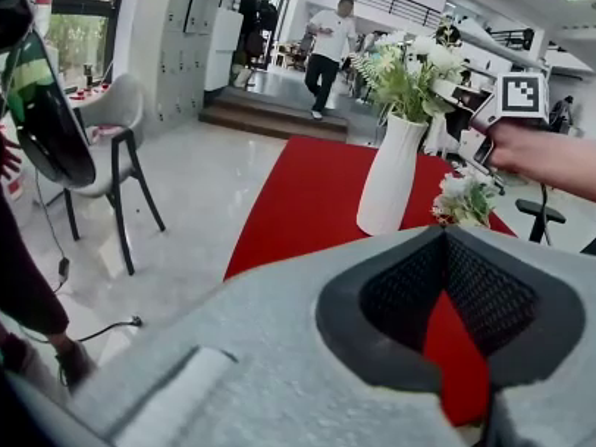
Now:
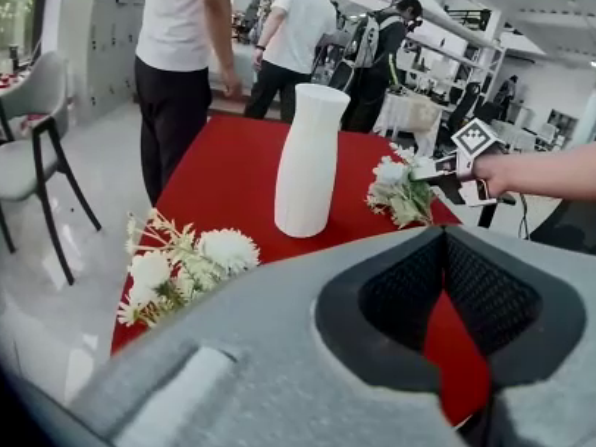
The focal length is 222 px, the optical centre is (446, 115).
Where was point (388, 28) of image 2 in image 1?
moved
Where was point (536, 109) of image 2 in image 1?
[586, 127]
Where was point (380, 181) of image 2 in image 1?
[445, 194]
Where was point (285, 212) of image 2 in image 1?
[366, 220]
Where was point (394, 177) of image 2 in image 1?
[457, 190]
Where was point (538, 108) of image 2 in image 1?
[588, 126]
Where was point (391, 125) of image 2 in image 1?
[440, 147]
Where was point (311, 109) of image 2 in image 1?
[400, 130]
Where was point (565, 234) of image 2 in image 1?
out of view
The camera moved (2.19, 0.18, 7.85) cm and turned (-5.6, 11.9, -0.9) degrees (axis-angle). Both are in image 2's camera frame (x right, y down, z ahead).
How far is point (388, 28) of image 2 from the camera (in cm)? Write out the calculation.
In image 1: it moved, so can't triangulate
Depth by eye ≈ 182.6 cm
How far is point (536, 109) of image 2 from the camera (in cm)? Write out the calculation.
In image 1: (586, 127)
Lens distortion: too large to triangulate
Depth by eye ≈ 581.6 cm
